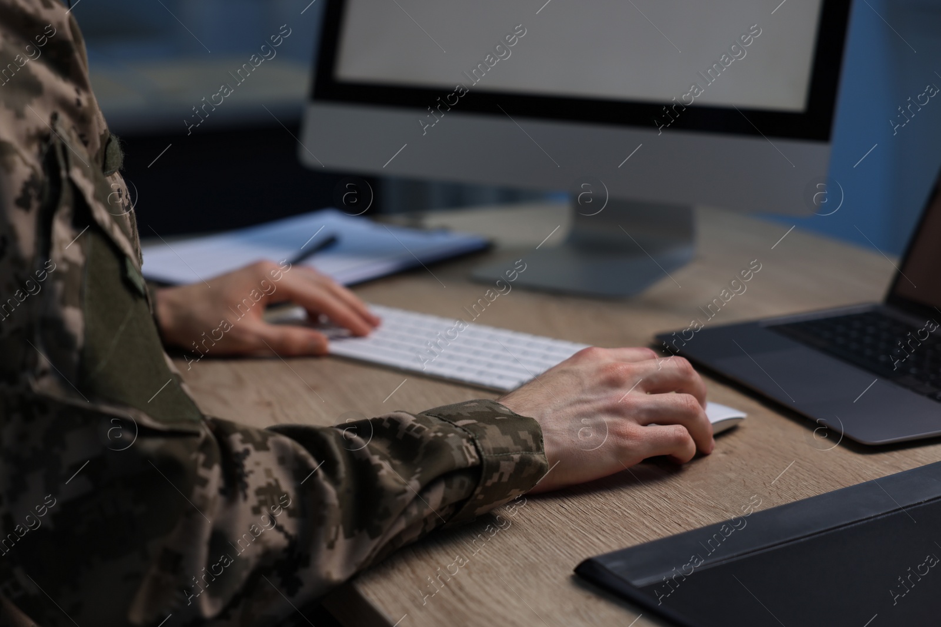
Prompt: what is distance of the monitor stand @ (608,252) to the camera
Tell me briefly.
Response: That's 47.4 in.

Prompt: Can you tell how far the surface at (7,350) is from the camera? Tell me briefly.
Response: It's roughly 26.2 in from the lens.

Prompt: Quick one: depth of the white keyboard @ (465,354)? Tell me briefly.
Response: About 37.3 in from the camera.

